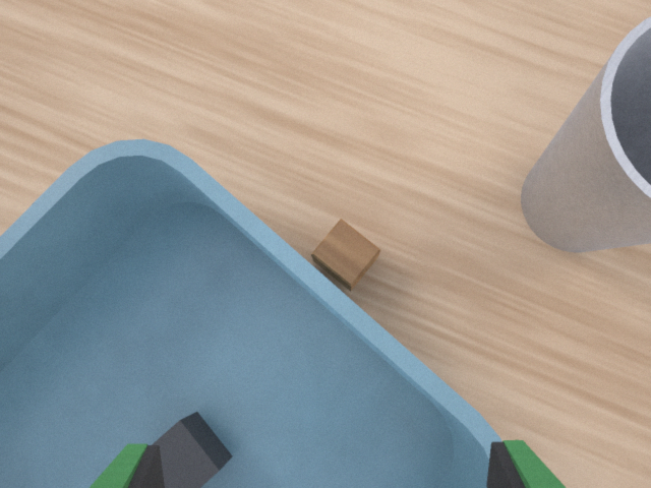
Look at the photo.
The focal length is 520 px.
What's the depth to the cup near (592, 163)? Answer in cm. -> 16.6 centimeters
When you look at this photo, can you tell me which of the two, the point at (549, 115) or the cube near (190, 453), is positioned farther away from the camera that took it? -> the point at (549, 115)
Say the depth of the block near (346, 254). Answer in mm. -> 229 millimeters
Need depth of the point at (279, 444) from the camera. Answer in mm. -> 234 millimeters
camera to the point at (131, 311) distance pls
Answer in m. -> 0.248 meters
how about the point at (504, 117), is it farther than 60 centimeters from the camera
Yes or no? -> no
